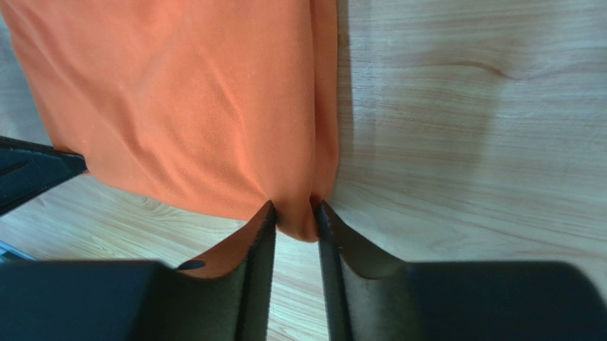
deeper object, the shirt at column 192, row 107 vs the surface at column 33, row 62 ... The surface at column 33, row 62
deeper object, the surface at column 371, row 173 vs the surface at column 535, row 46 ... The surface at column 371, row 173
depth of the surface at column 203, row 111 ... 14.5 cm
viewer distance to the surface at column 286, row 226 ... 14.2 cm
